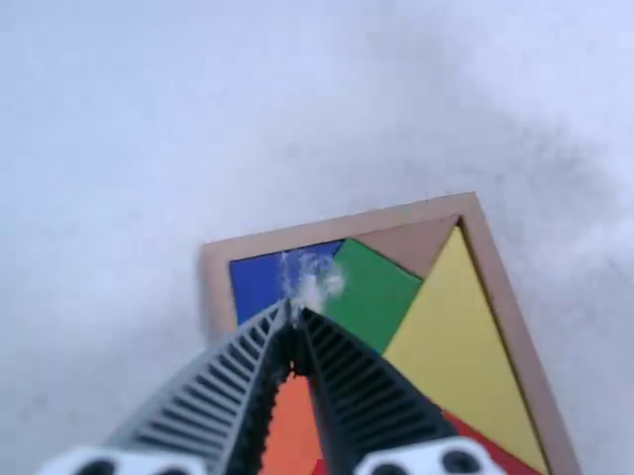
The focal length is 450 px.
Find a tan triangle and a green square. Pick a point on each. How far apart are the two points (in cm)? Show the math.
Tan triangle: at (412, 246), depth ≈ 16.8 cm
Green square: at (379, 292), depth ≈ 16.0 cm
Gap in the image plane ≈ 2.1 cm
Depth gap = 16.8 - 16.0 = 0.8 cm
Total distance = sqrt(gap in the image plane^2 + depth gap^2) = sqrt(2.1^2 + 0.8^2) = 2.2 cm
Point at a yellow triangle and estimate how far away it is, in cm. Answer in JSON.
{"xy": [448, 348], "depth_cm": 16.0}
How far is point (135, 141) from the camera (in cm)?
19.5
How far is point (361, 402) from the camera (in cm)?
9.4
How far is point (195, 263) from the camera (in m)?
0.177
